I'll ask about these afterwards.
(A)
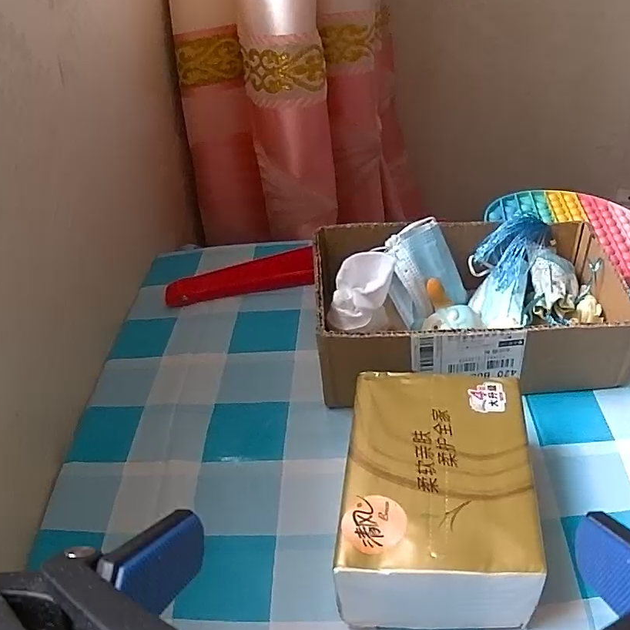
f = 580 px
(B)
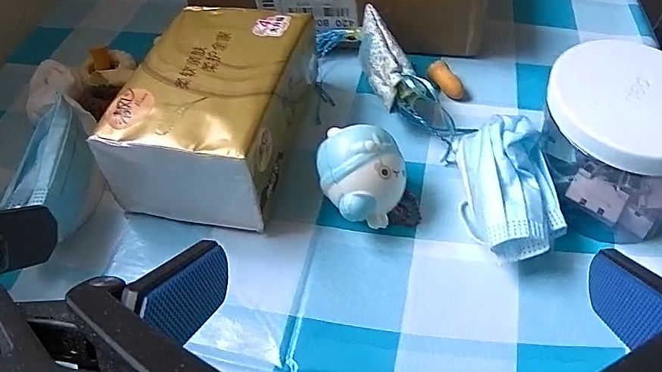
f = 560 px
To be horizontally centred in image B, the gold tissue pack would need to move right.
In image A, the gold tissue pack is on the right.
